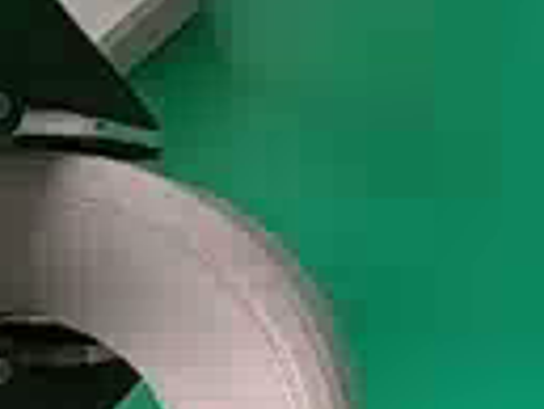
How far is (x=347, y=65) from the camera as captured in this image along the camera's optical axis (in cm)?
29.9

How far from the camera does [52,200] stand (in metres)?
0.147

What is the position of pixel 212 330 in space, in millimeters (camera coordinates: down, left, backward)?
(19, 8, -142)

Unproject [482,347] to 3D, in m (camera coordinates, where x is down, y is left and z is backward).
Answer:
(0.048, -0.069, -0.297)

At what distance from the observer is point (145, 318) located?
145 millimetres

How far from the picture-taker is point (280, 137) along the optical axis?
294mm

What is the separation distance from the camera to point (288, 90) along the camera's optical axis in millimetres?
296

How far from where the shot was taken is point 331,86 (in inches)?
11.72

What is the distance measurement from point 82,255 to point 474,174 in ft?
0.599

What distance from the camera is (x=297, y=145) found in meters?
0.295

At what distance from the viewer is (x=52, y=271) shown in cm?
14.7

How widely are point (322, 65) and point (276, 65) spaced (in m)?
0.015

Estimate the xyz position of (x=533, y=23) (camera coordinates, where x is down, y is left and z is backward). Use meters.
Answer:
(-0.064, -0.090, -0.310)

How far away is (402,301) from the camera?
29.5 centimetres
